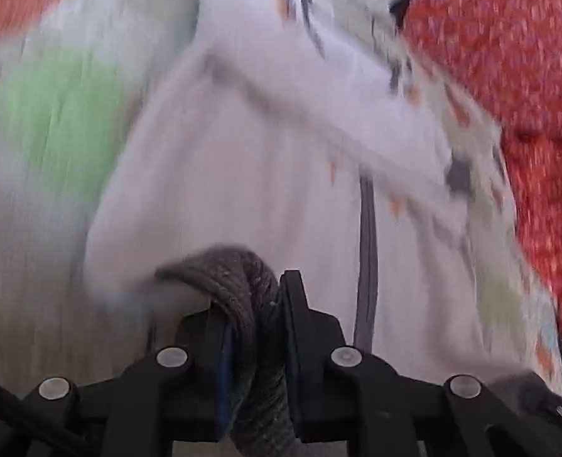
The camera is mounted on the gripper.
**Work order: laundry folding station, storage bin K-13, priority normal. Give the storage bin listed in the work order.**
The storage bin listed is K-13.

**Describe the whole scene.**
A black gripper with round silver fasteners holds a bunched piece of dark grey fabric over a pale garment-like cloth with a dark stripe. The pale cloth lies on a light, multicoloured patterned surface, with bright red patterned material at the upper right. The picture is somewhat blurred, as if the camera was moving.

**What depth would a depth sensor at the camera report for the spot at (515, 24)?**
Estimated at 24.1 inches.

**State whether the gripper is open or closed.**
Partly open, around grey fabric

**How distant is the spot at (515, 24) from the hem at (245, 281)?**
Around 32.6 inches, point to point.

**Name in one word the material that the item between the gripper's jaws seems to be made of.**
Fabric

